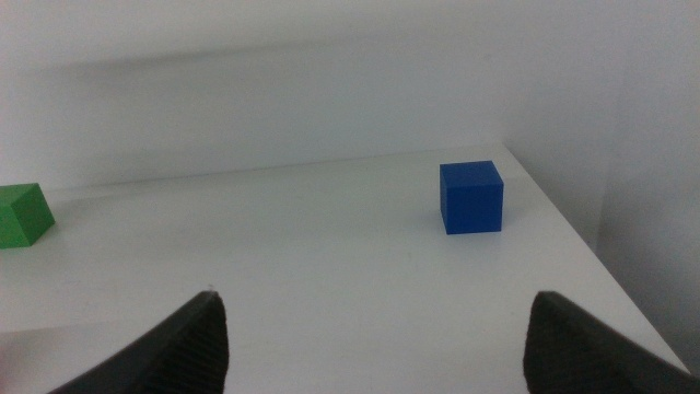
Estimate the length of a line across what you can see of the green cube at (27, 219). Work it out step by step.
True size ≈ 6.8 cm
Endpoints: (27, 184), (27, 246)
Size in the image = 246 - 184 = 62 px
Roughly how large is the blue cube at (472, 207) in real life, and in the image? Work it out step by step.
True size ≈ 6.8 cm
Endpoints: (469, 162), (475, 233)
Size in the image = sqrt((475 - 469)^2 + (233 - 162)^2) = 71 px
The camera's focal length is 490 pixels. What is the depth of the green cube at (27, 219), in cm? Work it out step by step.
Distance = focal length * true size / size in the image = 490 * 6.8 / 62 = 53.7 cm
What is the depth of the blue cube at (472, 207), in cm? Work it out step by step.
Distance = focal length * true size / size in the image = 490 * 6.8 / 71 = 46.9 cm
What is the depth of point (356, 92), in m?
0.605
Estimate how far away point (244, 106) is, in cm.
61.0
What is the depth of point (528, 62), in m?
0.596
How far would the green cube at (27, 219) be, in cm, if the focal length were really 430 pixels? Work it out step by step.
Distance = focal length * true size / size in the image = 430 * 6.8 / 62 = 47.2 cm
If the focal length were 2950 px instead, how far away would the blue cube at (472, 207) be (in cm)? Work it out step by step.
Distance = focal length * true size / size in the image = 2950 * 6.8 / 71 = 282.5 cm
